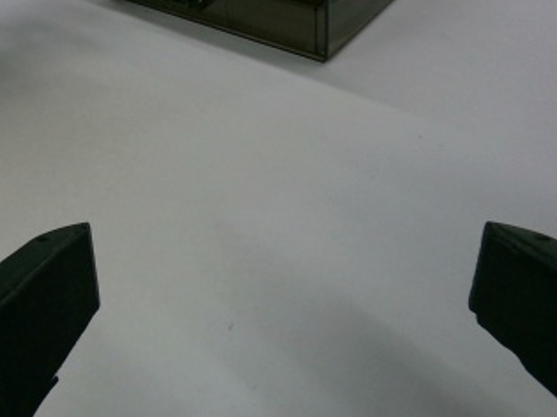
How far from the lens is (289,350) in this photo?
0.458ft

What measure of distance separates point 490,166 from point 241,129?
122 mm

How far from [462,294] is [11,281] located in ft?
0.470

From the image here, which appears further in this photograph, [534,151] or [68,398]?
[534,151]

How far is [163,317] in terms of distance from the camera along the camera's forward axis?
150 millimetres

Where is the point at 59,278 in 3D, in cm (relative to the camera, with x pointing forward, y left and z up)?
(7.3, 4.4, -1.4)

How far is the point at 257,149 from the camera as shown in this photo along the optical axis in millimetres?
201

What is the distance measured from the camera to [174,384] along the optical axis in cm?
13.5

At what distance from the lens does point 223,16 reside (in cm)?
26.3

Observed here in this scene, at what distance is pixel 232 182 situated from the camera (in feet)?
0.618

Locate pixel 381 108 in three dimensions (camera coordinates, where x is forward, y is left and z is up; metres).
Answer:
(0.211, -0.054, 0.054)

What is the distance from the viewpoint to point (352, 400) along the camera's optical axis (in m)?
0.129

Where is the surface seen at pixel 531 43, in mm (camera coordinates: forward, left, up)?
(232, -144, 95)

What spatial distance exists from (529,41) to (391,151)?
11.9cm

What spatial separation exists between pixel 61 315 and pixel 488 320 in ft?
0.302

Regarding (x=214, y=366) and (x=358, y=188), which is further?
(x=358, y=188)

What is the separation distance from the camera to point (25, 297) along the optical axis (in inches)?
2.43

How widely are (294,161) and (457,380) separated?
114 millimetres

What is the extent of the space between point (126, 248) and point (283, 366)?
0.088 meters

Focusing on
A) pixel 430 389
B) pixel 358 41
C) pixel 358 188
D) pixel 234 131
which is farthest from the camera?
pixel 358 41

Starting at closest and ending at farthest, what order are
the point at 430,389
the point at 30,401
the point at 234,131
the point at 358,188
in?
the point at 30,401
the point at 430,389
the point at 358,188
the point at 234,131

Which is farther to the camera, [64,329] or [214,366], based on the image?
[214,366]

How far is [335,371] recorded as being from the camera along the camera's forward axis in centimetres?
13.4
